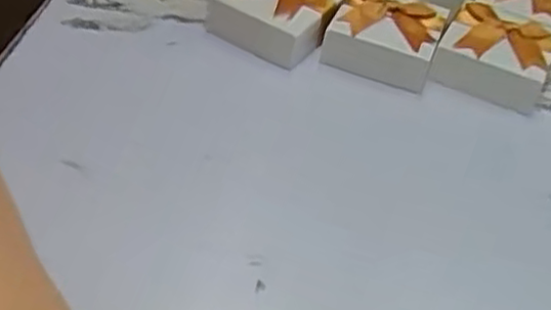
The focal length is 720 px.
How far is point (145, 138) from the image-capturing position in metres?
0.51

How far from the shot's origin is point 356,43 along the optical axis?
0.49m

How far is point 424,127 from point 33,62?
0.28 m

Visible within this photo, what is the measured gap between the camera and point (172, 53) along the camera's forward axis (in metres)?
0.50

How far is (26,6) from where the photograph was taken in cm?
98.1

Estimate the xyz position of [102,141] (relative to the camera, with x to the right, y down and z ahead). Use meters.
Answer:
(-0.128, -0.010, 0.524)

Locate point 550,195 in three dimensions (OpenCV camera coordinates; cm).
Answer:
(15.7, 2.5, 42.8)

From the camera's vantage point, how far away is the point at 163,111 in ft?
1.66

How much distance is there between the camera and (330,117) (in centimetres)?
47.1

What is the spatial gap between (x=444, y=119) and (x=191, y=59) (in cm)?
17.2

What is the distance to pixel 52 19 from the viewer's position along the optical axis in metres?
0.50

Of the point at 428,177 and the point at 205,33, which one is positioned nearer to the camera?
the point at 428,177

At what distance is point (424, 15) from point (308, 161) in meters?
0.13

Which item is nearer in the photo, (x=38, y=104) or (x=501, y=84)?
(x=501, y=84)

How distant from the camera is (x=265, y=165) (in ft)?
1.57

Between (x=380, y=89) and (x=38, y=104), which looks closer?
(x=380, y=89)

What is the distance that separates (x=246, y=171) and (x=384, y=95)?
0.10 meters

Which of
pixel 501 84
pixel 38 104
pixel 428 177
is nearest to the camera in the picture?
pixel 428 177

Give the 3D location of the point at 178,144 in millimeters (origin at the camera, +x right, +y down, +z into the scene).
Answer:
(-69, -7, 506)

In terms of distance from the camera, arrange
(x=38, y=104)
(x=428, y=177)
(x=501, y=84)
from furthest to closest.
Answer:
(x=38, y=104), (x=501, y=84), (x=428, y=177)

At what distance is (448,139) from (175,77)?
18.5 cm

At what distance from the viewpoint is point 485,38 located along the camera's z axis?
1.619 feet

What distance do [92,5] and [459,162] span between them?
11.00 inches
